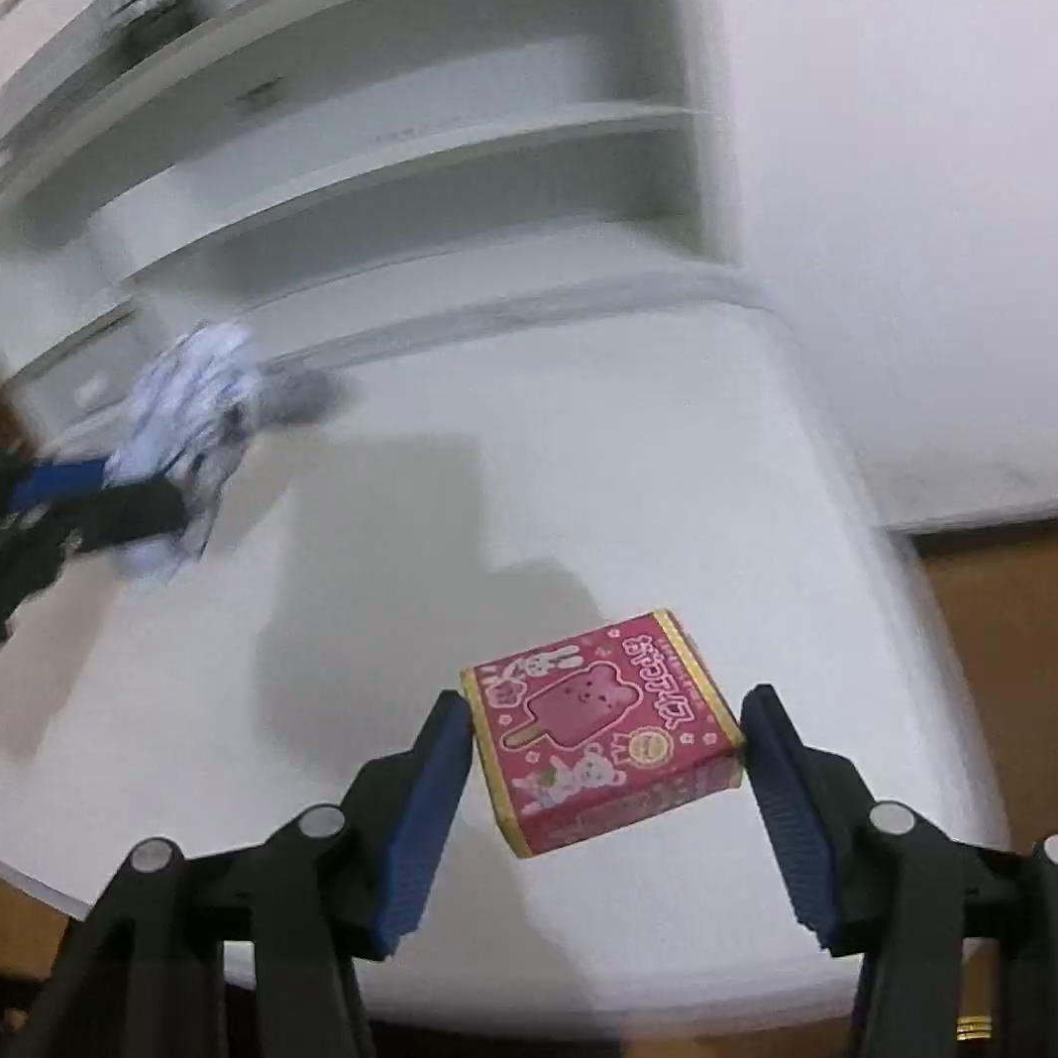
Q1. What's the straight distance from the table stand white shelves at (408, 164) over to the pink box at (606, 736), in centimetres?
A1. 41.2

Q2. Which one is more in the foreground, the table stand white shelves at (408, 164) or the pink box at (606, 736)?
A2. pink box

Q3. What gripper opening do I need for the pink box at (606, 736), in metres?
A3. 0.050

